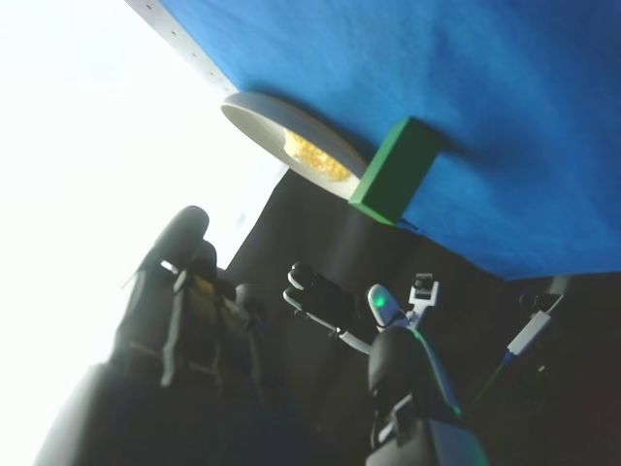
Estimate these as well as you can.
**Question:** So how far away from us is point [513, 179] in this picture?
Options: 1.9 centimeters | 3.9 centimeters | 8.3 centimeters | 17.7 centimeters
**Answer:** 17.7 centimeters

**Question:** If I'm looking through this camera, how far away is point [312, 45]?
Options: 16.3 centimeters | 33.4 centimeters | 23.3 centimeters | 11.3 centimeters
**Answer:** 16.3 centimeters

**Question:** In this picture, how far from the camera is point [374, 50]?
Options: 50.7 centimeters | 26.5 centimeters | 13.8 centimeters | 97.0 centimeters
**Answer:** 13.8 centimeters

**Question:** Is point [474, 194] nearer to the camera than point [501, 146], or the other way round?
Options: point [474, 194] | point [501, 146]
**Answer:** point [501, 146]

**Question:** Is point [391, 83] less than 8.1 centimeters out from the lens?
Options: Yes | No
**Answer:** No

**Question:** How far do you reckon point [474, 194] is from point [391, 83]?
Options: 11.2 centimeters | 6.5 centimeters
**Answer:** 11.2 centimeters

